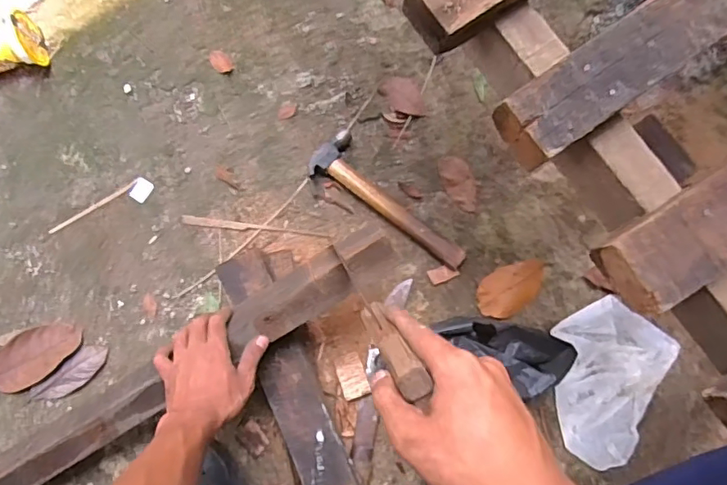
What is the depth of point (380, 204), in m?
0.72
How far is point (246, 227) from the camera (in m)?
0.74
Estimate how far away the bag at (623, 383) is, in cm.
72.1
